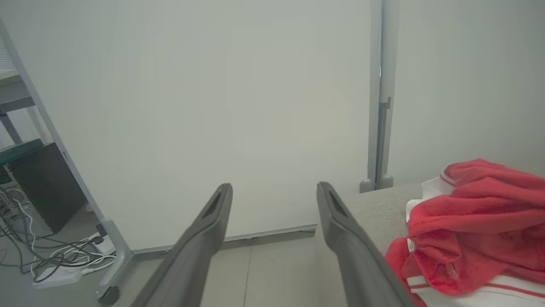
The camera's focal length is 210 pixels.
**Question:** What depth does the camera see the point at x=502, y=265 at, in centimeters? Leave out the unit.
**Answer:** 16.3

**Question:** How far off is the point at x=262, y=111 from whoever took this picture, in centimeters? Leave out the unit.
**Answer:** 60.8

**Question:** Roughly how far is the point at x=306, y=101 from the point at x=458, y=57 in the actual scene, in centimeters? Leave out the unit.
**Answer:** 43.7

